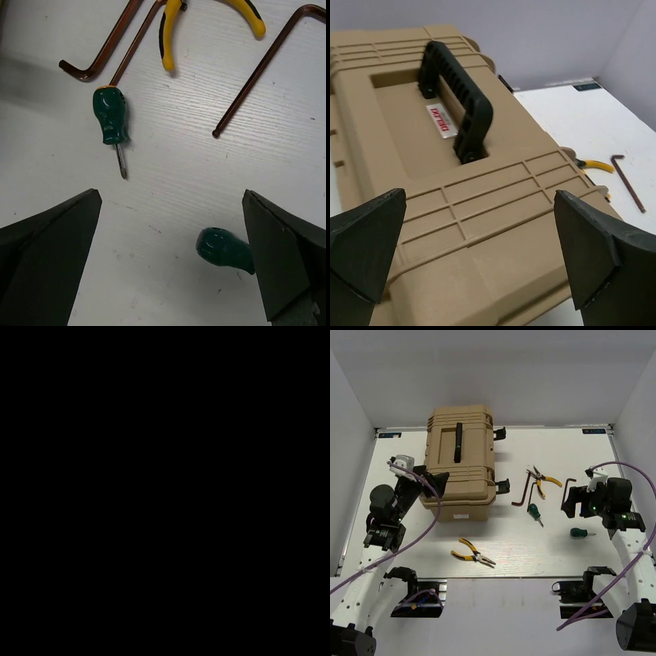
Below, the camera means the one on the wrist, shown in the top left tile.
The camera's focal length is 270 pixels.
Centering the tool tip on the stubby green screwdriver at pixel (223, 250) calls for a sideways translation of 4.4 centimetres to the right.
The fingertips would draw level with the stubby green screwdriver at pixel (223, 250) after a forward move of 1.3 centimetres.
